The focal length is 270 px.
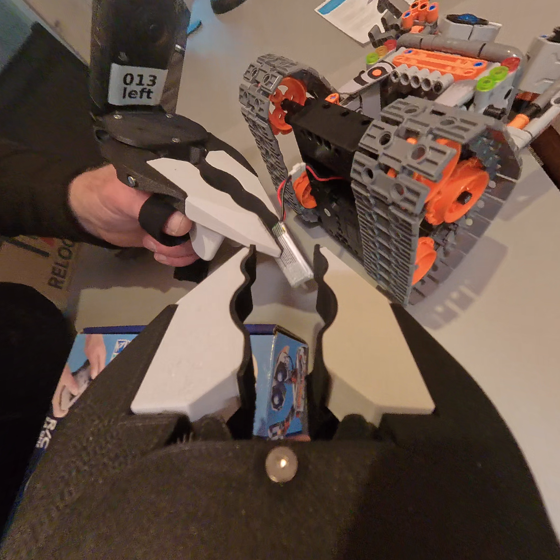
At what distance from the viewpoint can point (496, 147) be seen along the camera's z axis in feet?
0.412

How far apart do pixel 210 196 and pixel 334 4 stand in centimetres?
81.9

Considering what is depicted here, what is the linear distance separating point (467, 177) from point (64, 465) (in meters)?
0.184

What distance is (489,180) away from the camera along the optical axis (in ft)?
0.502

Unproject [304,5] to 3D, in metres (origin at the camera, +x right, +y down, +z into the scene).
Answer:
(0.068, -0.749, 0.729)

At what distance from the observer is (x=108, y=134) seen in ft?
0.603

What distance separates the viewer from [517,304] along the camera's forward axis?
175 millimetres

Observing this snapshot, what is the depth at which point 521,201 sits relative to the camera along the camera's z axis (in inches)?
7.74

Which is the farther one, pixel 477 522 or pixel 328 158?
pixel 328 158

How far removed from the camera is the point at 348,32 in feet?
1.954

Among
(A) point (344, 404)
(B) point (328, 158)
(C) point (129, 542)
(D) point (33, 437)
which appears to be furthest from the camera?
(D) point (33, 437)

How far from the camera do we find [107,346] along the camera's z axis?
256 millimetres

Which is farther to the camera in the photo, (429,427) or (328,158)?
(328,158)

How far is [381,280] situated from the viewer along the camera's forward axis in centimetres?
18.9

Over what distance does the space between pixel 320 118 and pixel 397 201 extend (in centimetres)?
8.1

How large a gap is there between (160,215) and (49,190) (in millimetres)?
158

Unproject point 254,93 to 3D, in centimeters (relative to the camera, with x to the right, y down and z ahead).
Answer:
(-1.6, -11.9, 17.2)

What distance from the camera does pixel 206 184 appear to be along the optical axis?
17.7 centimetres

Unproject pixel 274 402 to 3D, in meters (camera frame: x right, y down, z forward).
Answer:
(-0.003, 0.077, 0.176)

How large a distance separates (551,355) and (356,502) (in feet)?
0.613

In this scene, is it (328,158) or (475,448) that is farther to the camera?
(328,158)

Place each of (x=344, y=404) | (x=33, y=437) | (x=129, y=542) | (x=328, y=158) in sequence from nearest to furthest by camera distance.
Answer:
(x=129, y=542) < (x=344, y=404) < (x=328, y=158) < (x=33, y=437)

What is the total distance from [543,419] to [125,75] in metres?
0.329
